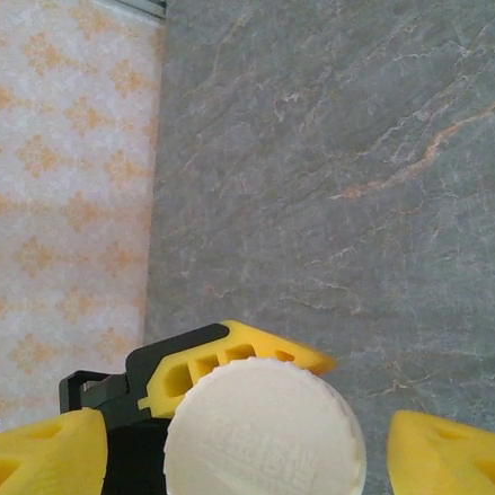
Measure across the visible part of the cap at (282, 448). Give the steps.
Actual size ~ 4.2 cm
Opposite edges: (164, 448), (364, 448)
Size in the image = 364 - 164 = 200 px
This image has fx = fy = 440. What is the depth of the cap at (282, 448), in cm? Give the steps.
Depth = focal length * actual size / size in the image = 440 * 4.2 / 200 = 9.2 cm
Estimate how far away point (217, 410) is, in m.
0.095
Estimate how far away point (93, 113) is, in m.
0.663
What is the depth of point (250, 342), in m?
0.150
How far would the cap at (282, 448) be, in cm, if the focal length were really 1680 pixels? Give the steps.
Depth = focal length * actual size / size in the image = 1680 * 4.2 / 200 = 35.3 cm
